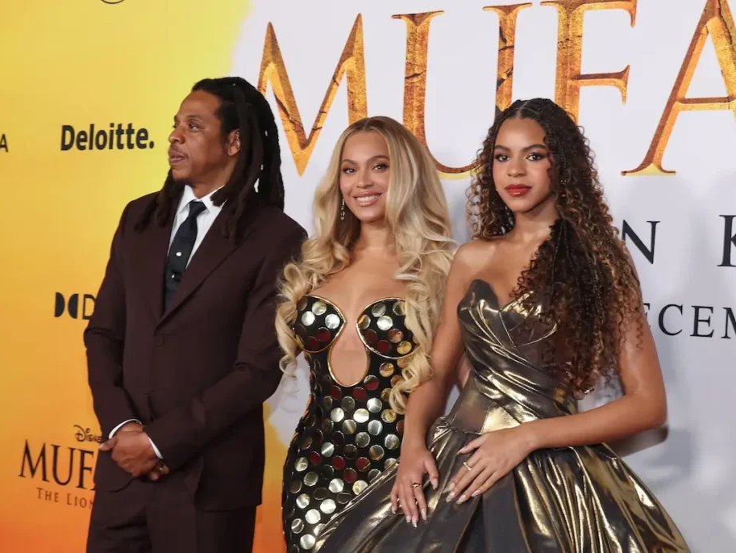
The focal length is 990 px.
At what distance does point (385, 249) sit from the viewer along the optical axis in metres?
3.28

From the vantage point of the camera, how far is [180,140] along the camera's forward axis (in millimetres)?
3418

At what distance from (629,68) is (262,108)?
1284 millimetres

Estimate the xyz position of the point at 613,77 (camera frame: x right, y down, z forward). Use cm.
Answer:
(81, -65, 326)

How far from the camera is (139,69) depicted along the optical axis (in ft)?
14.1

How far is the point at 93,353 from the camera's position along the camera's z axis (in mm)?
3343

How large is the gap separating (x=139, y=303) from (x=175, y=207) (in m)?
0.38

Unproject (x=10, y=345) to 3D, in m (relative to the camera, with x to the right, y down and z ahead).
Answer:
(-1.67, 0.32, 4.65)

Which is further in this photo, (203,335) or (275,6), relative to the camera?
(275,6)

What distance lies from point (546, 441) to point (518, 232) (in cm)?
65

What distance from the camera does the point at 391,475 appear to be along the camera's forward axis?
2.81 meters

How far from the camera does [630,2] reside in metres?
3.23

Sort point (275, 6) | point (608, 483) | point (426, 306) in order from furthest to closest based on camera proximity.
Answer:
point (275, 6)
point (426, 306)
point (608, 483)

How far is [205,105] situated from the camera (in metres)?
3.46

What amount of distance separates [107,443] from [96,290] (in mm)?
1405

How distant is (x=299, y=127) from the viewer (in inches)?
153

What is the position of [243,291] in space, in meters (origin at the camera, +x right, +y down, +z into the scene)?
(-0.41, 0.05, 3.25)

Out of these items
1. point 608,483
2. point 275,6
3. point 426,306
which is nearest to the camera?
point 608,483

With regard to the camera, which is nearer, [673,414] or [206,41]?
[673,414]

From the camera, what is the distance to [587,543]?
2.48m

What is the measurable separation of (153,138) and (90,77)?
0.45 m

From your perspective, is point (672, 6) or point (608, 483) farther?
point (672, 6)

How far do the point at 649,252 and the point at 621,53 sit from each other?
655 mm
